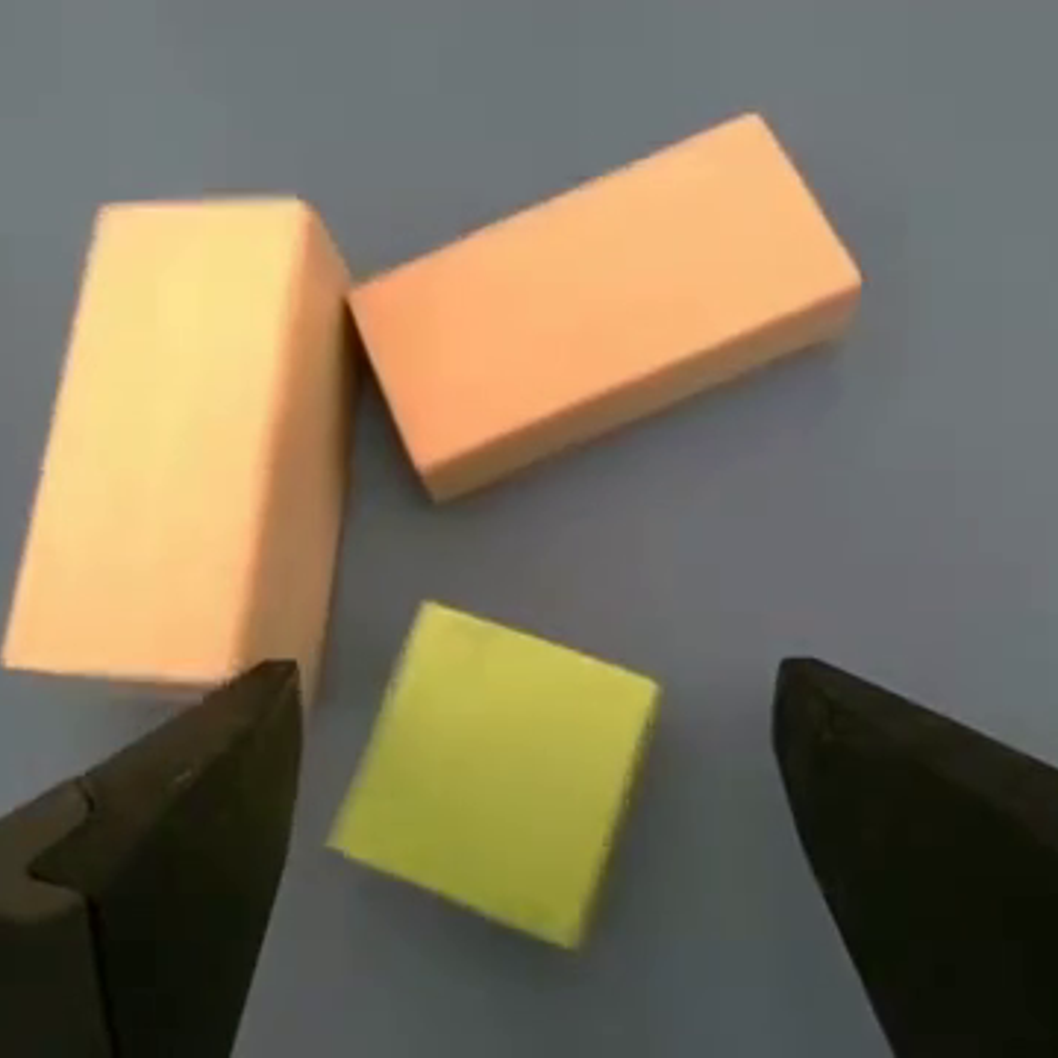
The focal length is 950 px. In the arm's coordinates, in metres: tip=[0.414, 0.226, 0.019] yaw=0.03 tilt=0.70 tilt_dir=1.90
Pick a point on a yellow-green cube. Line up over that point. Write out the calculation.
Yellow-green cube: pixel (498, 771)
Where the gripper would land: (534, 696)
Offset right in the picture ≈ -0.002 m
Offset up in the picture ≈ -0.009 m
Picture right, in the arm's axes = (cos(yaw), sin(yaw)) = (cos(0.03), sin(0.03)) = (1.000, 0.030)
Picture up, in the arm's axes = (-sin(yaw), cos(yaw)) = (-0.030, 1.000)
Move = offset right × picture right + offset up × picture up = -0.002 × (1.000, 0.030) + (-0.009) × (-0.030, 1.000) = (-0.002, -0.009) m
New position = tip + move = (0.414, 0.226) + (-0.002, -0.009) = (0.412, 0.217) m
Length of the move = √((-0.002)² + (-0.009)²) = 0.009 m
Lined up already (within 0.02 m)? 0.009 < 0.02, so yes
